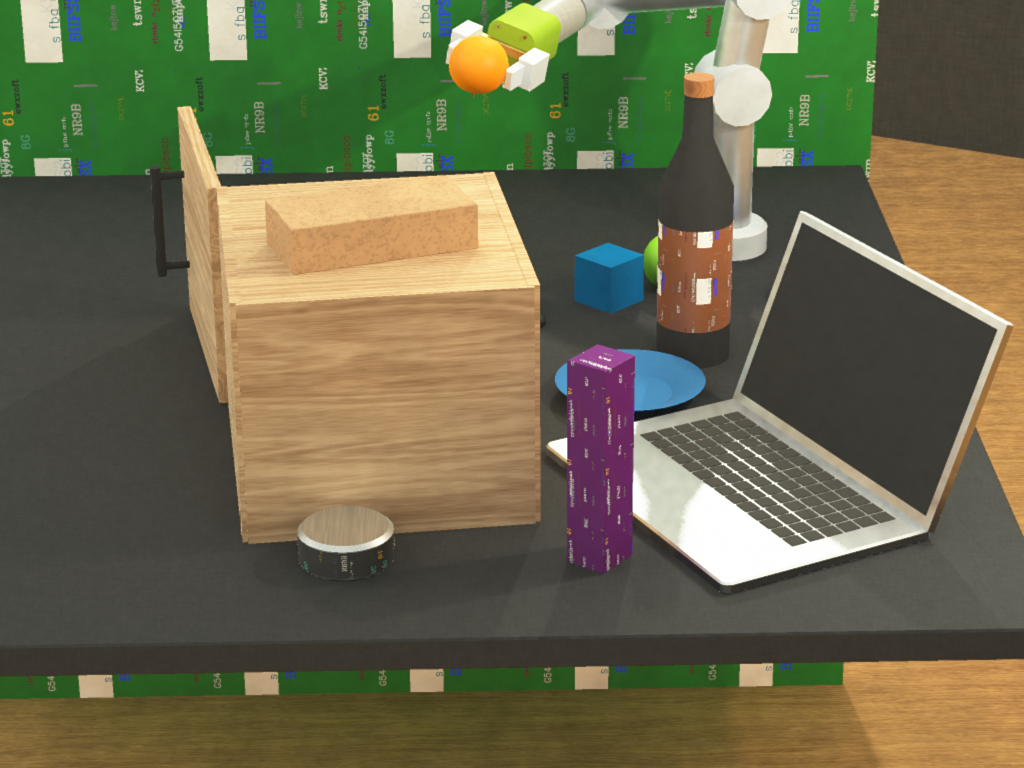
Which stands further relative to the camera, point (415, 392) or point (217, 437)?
point (217, 437)

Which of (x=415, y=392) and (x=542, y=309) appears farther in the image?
(x=542, y=309)

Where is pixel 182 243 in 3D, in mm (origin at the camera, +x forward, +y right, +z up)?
(3021, -382, 163)

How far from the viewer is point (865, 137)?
127.61 inches

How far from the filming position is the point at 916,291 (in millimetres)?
2385

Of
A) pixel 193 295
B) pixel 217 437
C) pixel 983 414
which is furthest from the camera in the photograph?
pixel 983 414

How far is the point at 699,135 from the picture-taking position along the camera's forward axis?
260.4cm

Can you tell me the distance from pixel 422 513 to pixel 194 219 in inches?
19.71

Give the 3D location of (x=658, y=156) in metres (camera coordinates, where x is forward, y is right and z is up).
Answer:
(3.245, 0.183, 0.284)

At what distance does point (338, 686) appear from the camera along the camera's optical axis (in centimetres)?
354.6

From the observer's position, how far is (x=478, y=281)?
7.501 ft

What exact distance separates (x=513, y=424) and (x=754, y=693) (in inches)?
51.98

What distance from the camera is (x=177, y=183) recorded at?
321.0cm

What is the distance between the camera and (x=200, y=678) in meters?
3.536

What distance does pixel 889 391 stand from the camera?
94.30 inches

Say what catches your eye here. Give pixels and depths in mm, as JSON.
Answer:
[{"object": "bottle", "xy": [695, 238], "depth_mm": 2625}]

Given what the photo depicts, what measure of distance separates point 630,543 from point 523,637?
0.561 feet

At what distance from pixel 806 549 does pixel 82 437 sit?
72.9 cm
